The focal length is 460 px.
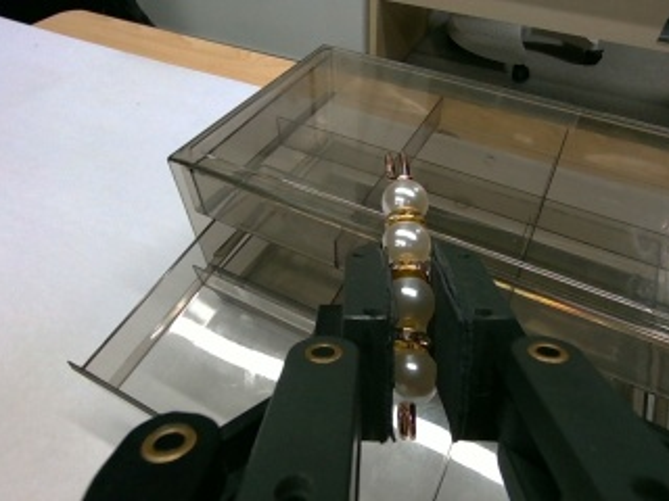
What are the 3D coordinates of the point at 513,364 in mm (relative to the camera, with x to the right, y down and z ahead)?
(27, 17, 67)

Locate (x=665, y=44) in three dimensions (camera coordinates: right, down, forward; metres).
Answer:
(0.831, -0.517, 1.072)

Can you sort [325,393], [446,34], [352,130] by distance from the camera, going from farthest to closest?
[446,34], [352,130], [325,393]

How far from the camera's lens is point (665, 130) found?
0.683 feet

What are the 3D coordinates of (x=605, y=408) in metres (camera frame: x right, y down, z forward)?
(0.034, 0.020, 0.055)

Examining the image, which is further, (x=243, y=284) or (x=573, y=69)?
(x=573, y=69)

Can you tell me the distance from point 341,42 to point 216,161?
1.405 metres

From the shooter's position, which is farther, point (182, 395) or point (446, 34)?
point (446, 34)

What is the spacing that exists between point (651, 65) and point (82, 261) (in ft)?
6.631

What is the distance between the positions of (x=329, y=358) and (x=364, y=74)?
0.231 meters

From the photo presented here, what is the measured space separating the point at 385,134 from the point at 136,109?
26.8 centimetres

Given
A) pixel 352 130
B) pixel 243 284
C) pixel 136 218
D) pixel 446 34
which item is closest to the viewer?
pixel 243 284

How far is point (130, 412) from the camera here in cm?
23.5

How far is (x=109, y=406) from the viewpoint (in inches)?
9.36

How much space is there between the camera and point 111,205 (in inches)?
13.37

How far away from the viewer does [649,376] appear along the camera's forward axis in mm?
150

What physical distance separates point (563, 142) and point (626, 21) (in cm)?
117.5

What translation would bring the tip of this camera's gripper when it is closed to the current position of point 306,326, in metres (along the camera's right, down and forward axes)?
(-0.032, 0.036, 0.140)

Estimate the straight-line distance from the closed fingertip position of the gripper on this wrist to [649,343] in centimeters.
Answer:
9.4

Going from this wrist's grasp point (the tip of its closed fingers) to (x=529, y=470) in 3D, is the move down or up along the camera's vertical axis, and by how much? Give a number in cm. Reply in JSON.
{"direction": "down", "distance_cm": 2.6}

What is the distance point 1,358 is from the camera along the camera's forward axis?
260 mm

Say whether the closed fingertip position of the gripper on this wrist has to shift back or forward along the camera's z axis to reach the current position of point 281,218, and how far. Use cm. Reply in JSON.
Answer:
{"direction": "forward", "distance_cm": 8.4}

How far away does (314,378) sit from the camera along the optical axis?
0.064 meters

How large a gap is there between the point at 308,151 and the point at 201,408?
14.6cm

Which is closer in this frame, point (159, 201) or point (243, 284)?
point (243, 284)

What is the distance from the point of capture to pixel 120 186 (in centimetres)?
35.2

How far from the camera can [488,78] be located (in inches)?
63.57
